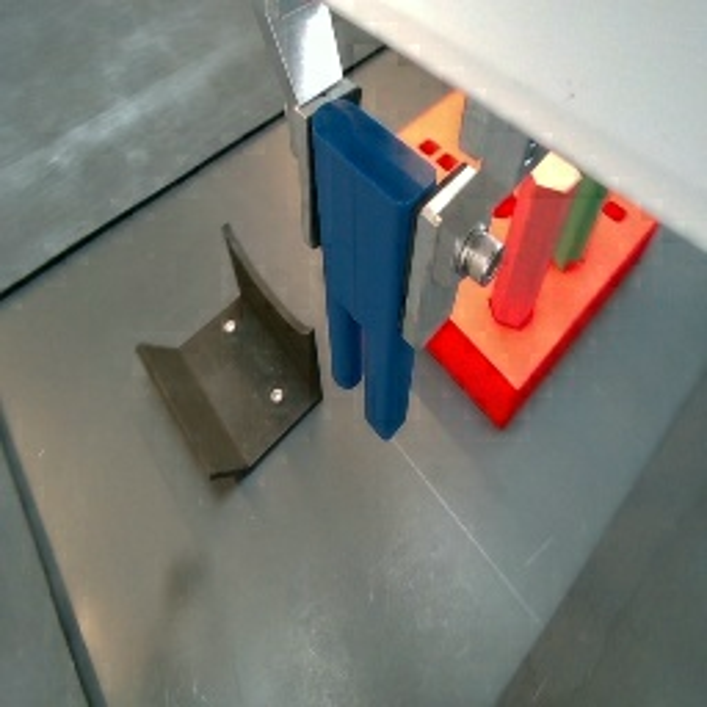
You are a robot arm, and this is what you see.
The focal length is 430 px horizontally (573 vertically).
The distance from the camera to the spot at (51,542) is 33 cm.
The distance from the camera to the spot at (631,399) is 37 cm.
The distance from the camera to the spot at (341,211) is 13 cm.
